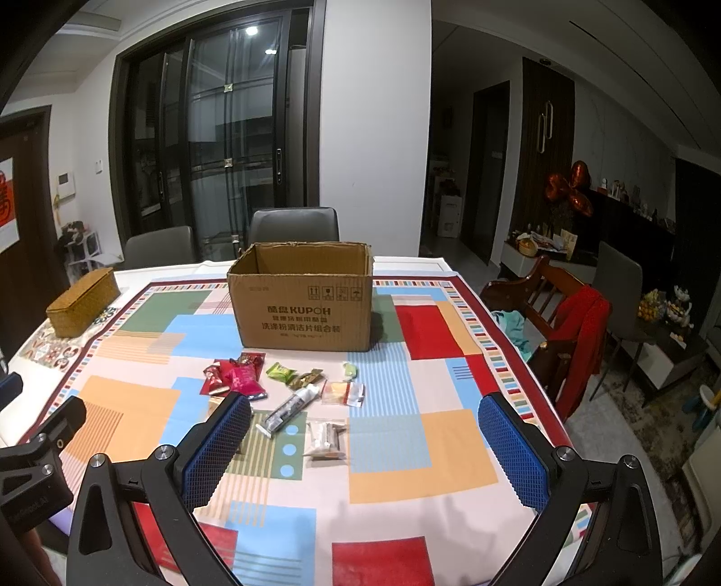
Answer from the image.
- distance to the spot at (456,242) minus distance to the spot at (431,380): 303.5 cm.
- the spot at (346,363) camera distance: 44.6 cm.
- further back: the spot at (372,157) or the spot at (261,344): The spot at (372,157).
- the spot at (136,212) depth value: 151.1 cm.
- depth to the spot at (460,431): 34.0 cm.
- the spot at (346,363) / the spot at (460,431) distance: 20.8 cm.
